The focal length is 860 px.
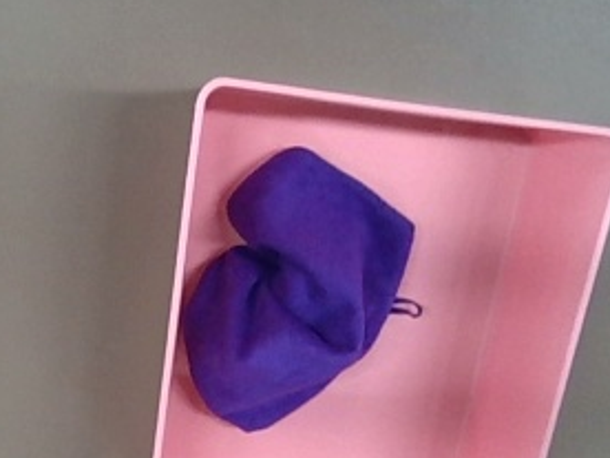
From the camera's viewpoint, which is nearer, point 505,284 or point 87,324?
point 87,324

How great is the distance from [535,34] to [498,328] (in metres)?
0.195

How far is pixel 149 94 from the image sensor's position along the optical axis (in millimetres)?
546

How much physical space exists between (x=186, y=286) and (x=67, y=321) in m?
0.085

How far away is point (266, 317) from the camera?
543 millimetres

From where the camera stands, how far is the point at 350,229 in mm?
559

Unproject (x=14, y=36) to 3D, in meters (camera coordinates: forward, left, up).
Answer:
(0.523, 0.180, 0.119)

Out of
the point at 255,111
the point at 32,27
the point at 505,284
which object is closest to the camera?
the point at 32,27

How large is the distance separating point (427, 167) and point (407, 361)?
5.41 inches

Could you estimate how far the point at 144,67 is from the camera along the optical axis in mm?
542

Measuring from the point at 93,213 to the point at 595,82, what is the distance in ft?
1.115

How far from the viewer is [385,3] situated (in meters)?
0.562

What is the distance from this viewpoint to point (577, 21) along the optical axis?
1.927ft

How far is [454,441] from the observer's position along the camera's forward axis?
635mm

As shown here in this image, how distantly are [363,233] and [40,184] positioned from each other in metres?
0.211

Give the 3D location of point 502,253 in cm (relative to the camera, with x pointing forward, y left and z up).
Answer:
(61.1, -13.4, -1.8)

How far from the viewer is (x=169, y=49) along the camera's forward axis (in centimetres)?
54.3

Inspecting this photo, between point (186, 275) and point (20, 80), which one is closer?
point (20, 80)

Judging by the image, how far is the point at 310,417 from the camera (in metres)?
0.612

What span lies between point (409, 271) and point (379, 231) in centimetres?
4.8

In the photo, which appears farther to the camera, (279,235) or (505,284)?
(505,284)

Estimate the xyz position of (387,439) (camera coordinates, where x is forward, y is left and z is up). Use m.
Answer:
(0.626, -0.060, -0.153)

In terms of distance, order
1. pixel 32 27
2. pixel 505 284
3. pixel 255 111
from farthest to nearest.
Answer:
pixel 505 284, pixel 255 111, pixel 32 27
